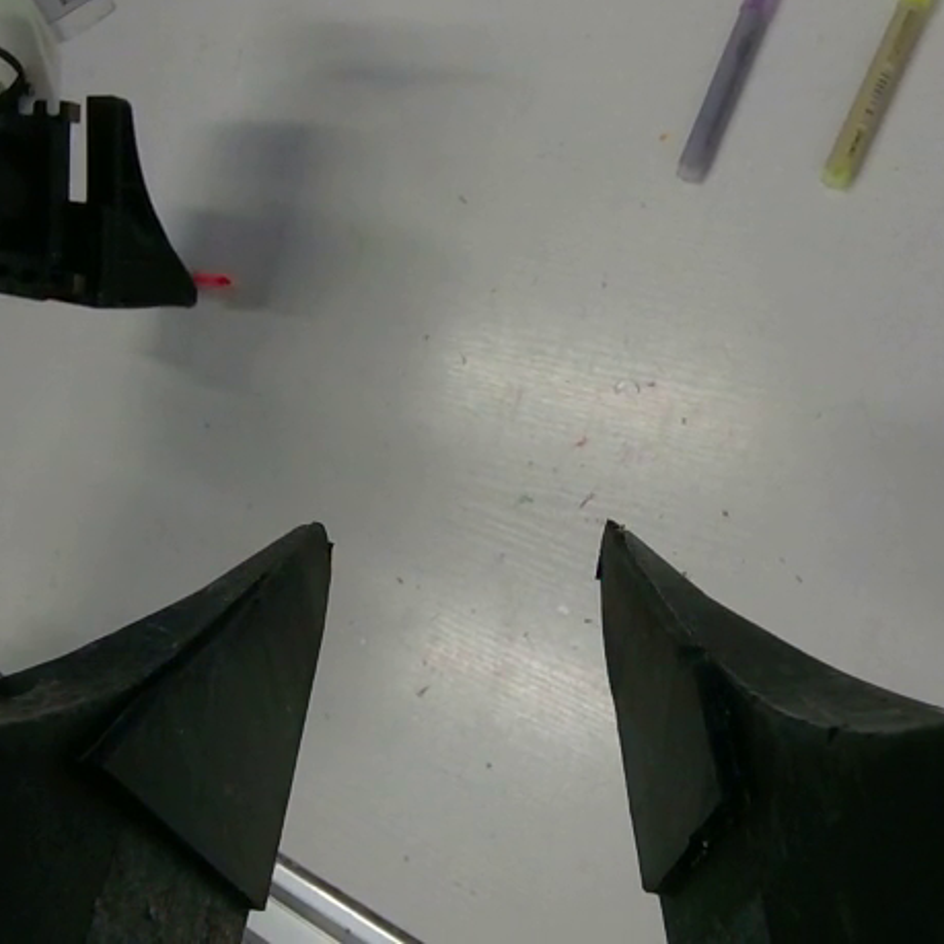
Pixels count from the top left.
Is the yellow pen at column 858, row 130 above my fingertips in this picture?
Yes.
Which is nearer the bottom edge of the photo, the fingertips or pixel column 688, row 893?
Pixel column 688, row 893 is nearer the bottom of the photo than the fingertips.
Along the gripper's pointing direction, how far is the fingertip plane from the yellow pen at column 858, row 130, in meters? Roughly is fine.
Estimated 0.24 meters.
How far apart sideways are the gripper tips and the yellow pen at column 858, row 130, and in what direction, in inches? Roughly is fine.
Roughly 6 inches to the right for the yellow pen at column 858, row 130.
